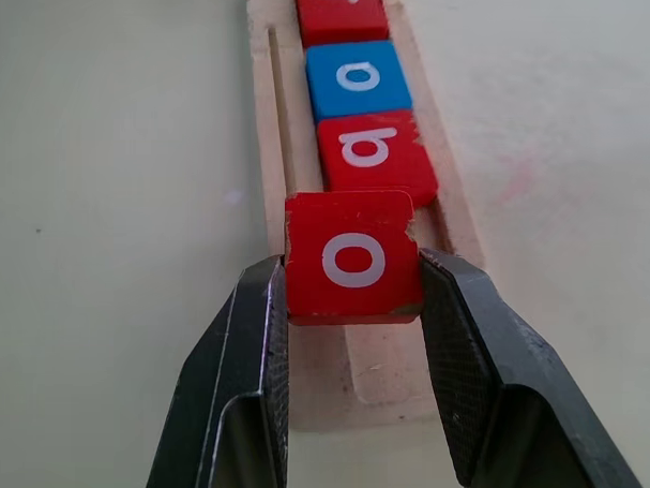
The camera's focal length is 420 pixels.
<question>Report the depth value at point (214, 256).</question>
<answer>12.4 cm</answer>
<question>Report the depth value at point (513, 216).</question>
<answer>13.5 cm</answer>
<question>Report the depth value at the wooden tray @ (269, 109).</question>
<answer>14.0 cm</answer>
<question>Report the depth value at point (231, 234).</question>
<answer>12.7 cm</answer>
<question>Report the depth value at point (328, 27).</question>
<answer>15.0 cm</answer>
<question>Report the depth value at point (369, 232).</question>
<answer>9.9 cm</answer>
